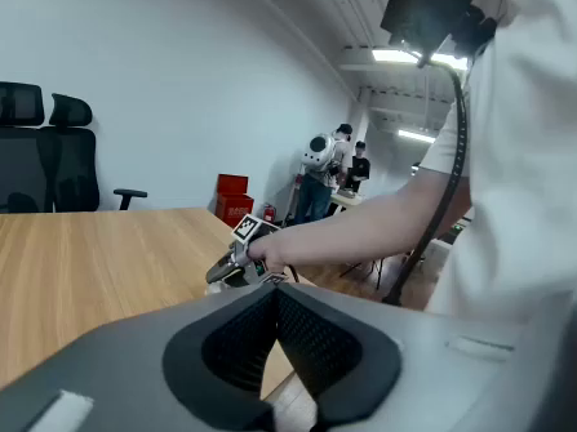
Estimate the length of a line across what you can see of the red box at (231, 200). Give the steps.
Real size ≈ 33.2 cm
Edges: (217, 200), (252, 202)
Apparent size = √((252 - 217)² + (202 - 200)²) = 35 px
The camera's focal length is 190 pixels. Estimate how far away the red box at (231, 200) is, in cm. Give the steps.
Distance = focal length · real size / apparent size = 190 · 33.2 / 35 = 180.2 cm
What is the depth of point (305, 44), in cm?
179.8
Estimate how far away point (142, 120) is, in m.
1.074
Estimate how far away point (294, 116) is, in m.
2.131
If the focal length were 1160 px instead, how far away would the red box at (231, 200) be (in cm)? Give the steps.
Distance = focal length · real size / apparent size = 1160 · 33.2 / 35 = 1100.3 cm
